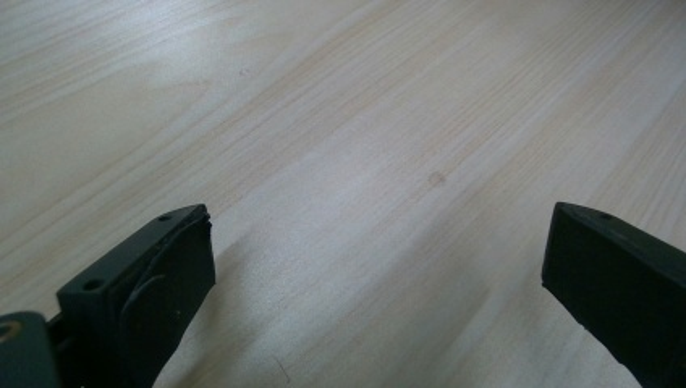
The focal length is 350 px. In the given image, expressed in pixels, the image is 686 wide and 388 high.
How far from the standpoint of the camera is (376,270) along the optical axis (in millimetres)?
110

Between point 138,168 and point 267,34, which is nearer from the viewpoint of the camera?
point 138,168

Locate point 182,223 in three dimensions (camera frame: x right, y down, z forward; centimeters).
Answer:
(-3.5, 0.6, 7.6)

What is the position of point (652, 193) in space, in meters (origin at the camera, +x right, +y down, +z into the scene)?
(0.115, 0.000, 0.129)

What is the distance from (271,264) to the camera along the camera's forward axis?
0.108m

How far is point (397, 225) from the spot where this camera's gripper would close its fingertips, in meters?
0.009

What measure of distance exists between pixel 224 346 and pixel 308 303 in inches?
1.03

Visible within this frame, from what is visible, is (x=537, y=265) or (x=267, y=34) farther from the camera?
(x=267, y=34)

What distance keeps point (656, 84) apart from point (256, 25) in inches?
6.87

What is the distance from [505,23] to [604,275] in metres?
0.131

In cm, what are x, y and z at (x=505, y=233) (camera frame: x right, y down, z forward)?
(5.5, 1.3, 11.8)

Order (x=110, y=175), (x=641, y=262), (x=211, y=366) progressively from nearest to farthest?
(x=641, y=262) → (x=211, y=366) → (x=110, y=175)

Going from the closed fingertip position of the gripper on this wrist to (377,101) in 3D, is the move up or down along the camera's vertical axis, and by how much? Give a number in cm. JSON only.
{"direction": "up", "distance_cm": 4.4}

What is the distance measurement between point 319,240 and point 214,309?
0.037 meters

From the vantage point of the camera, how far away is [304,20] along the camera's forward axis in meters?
0.151

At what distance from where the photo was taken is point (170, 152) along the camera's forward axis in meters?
0.121

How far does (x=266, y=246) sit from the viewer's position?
0.110 meters

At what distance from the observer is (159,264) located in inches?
2.60

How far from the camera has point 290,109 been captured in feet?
0.433

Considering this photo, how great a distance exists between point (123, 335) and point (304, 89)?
104mm

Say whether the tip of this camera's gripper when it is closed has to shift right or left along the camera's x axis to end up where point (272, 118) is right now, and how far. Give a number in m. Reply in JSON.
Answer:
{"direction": "left", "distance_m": 0.036}

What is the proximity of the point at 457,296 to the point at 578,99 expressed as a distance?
0.102 metres

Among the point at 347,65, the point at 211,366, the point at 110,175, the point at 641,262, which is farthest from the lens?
the point at 347,65

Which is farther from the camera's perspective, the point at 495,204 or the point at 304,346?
the point at 495,204

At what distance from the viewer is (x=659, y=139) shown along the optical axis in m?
0.140

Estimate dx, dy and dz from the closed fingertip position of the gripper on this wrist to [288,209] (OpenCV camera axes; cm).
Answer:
(-2.7, -0.2, 0.2)

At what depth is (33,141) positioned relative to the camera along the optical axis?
0.119 meters
